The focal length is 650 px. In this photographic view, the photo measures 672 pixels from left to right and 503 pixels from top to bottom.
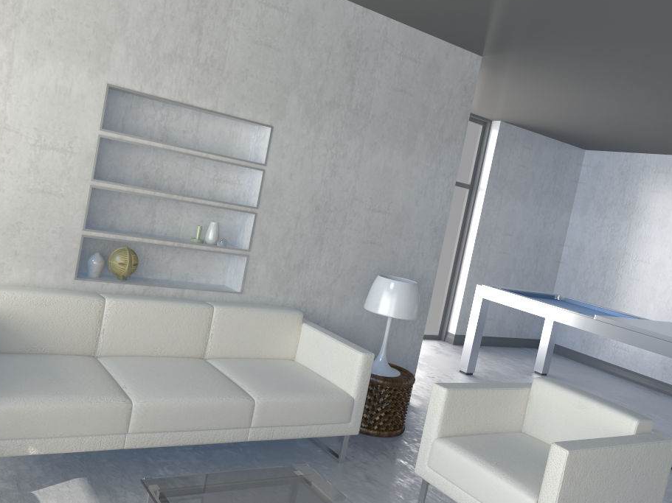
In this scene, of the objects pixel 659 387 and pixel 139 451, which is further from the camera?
pixel 659 387

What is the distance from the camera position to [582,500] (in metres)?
2.51

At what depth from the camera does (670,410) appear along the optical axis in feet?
20.0

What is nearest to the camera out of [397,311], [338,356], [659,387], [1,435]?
[1,435]

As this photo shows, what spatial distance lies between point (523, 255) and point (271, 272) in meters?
4.52

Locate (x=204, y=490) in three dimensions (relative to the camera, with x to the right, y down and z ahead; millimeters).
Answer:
(-483, 883, 2418)

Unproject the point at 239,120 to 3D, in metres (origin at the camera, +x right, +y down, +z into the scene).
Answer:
(-0.55, -0.75, 3.76)

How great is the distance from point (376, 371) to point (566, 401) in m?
1.22

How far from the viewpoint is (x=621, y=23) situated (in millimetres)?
3322

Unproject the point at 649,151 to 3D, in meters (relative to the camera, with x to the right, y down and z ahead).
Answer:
(3.41, -1.09, 7.08)

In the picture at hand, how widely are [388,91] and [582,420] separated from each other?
2270mm

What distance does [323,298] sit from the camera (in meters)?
4.15

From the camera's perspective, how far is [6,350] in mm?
2951

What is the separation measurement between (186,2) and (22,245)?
1.46 m

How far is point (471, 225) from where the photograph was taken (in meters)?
7.20

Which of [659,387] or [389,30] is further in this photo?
[659,387]

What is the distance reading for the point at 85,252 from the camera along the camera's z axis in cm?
350

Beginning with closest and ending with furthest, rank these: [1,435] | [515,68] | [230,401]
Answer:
[1,435]
[230,401]
[515,68]

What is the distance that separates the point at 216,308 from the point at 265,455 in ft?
2.62

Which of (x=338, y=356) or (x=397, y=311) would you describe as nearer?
(x=338, y=356)

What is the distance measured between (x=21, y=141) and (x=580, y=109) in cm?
446

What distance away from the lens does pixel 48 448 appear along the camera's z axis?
8.33ft

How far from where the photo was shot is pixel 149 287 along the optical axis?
3508 millimetres
